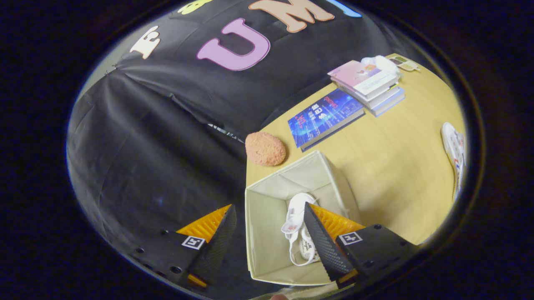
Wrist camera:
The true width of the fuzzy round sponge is 165 mm.
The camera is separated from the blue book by 412 mm.
